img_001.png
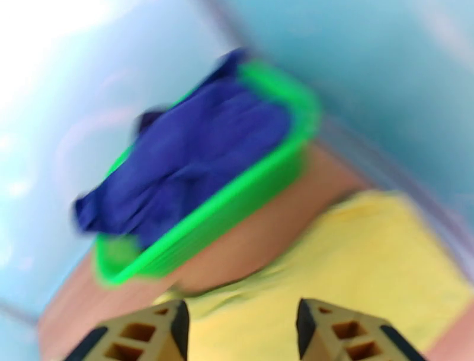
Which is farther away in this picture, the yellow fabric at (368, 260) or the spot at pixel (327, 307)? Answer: The yellow fabric at (368, 260).
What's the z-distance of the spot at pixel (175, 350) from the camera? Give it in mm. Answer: Maybe 67 mm.
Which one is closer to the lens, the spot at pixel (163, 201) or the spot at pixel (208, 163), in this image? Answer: The closer one is the spot at pixel (208, 163).
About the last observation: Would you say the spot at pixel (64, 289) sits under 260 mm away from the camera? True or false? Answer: False
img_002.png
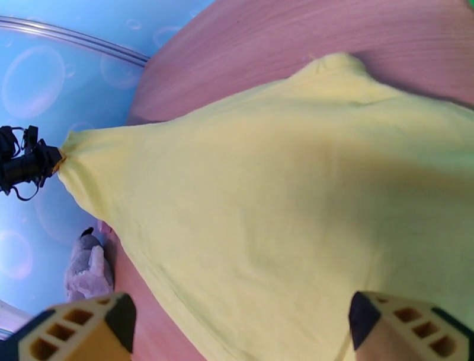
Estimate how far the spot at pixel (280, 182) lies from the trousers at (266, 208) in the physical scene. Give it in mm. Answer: Best guess: 21 mm.
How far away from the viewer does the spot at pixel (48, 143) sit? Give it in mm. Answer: Close to 549 mm.
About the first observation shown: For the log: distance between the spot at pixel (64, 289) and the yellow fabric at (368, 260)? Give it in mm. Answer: I'd say 758 mm.
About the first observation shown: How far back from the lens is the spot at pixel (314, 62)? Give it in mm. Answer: Its depth is about 338 mm.
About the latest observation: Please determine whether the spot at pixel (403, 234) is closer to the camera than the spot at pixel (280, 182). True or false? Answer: True
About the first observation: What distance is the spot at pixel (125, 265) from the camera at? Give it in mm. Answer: I'd estimate 334 mm.
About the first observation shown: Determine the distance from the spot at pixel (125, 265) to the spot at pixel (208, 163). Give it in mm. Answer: I get 214 mm.
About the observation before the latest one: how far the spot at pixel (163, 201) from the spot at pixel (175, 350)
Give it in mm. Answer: Around 280 mm.
